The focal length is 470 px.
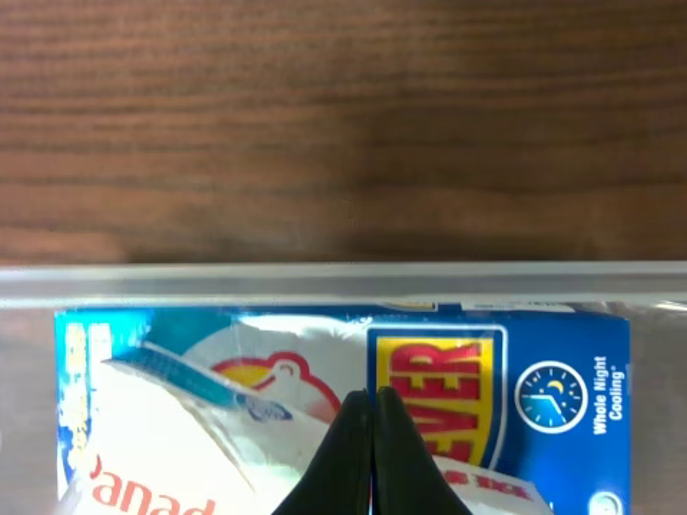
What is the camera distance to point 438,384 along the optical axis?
0.136 m

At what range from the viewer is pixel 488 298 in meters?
0.164

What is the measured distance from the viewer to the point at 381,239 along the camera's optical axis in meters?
0.167

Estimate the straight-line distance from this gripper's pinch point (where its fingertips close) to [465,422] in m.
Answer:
0.052

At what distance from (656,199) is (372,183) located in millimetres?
102

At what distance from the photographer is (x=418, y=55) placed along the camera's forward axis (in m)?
0.164

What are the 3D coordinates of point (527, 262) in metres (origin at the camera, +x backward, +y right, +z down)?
(-0.163, 0.066, 0.002)

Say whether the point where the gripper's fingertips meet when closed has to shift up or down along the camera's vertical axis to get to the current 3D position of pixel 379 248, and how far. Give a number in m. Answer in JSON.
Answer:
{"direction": "up", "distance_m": 0.038}

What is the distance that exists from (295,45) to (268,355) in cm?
10.9

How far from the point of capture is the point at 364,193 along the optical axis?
0.548ft

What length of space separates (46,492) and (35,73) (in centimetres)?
15.6

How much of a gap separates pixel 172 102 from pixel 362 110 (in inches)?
2.73

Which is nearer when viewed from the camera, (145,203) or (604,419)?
(604,419)

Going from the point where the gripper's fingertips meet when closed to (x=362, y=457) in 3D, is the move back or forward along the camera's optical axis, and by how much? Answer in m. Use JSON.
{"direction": "back", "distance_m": 0.025}

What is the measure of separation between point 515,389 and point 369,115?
104 mm

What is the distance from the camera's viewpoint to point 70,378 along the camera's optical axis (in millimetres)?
144

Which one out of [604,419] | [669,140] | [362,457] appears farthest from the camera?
[669,140]

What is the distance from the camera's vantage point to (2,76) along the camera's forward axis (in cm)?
17.6

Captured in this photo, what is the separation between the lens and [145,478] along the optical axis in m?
0.120

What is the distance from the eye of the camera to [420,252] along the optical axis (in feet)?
0.544

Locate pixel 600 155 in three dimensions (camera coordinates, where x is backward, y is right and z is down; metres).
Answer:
(-0.160, 0.092, -0.037)

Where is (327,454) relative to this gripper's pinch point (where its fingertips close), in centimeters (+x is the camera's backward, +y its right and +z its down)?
(2.8, -0.8, -0.6)

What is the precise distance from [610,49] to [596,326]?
101 millimetres

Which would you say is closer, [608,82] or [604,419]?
[604,419]

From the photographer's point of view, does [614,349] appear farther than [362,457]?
Yes

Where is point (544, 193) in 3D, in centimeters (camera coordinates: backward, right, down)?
(-16.2, 7.2, -2.3)

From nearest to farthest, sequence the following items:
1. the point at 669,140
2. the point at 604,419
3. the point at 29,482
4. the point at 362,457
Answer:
the point at 362,457
the point at 604,419
the point at 669,140
the point at 29,482
